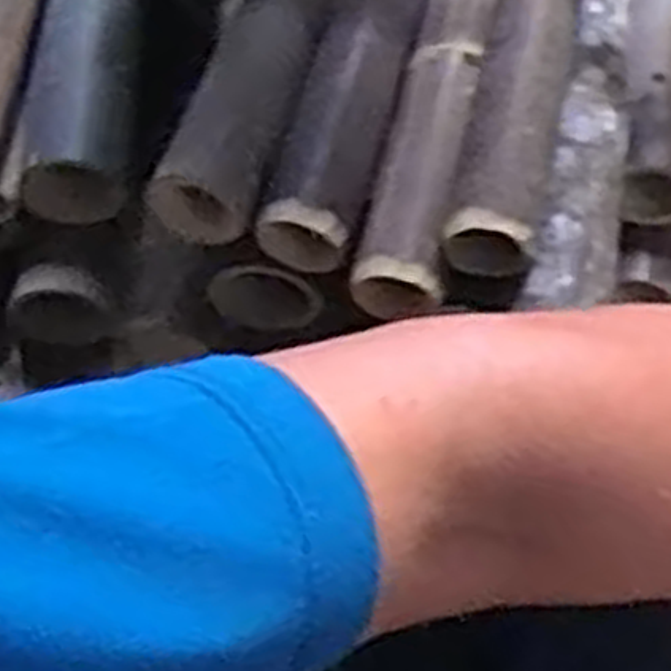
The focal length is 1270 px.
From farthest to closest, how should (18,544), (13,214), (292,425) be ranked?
(13,214)
(292,425)
(18,544)

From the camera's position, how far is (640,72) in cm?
89.0

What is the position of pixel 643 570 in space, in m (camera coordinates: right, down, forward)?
(0.085, 0.065, 0.352)

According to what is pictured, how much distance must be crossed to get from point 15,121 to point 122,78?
8.4 cm

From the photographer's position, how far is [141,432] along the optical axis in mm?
281

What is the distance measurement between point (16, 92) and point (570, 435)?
620mm

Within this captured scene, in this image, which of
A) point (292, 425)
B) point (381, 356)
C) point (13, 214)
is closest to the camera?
point (292, 425)

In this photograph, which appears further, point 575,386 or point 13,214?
point 13,214

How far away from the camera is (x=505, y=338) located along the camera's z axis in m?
0.33

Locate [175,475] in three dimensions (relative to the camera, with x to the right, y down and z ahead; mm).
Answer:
(-34, 30, 279)

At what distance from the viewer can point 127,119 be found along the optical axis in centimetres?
87.8

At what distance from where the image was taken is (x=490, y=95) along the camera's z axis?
0.81m

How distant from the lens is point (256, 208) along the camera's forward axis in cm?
79.5

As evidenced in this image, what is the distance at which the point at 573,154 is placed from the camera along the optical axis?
0.81 m

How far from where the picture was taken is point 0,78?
2.727 feet

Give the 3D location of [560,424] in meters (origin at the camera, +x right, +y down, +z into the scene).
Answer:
(0.058, 0.023, 0.327)

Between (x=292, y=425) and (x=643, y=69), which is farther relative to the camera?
(x=643, y=69)

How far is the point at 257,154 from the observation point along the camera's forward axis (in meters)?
0.81

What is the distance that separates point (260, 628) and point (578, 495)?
3.91 inches

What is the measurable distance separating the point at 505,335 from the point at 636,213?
558 mm

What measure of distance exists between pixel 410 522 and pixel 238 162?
20.47 inches

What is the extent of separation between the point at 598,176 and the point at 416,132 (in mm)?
122
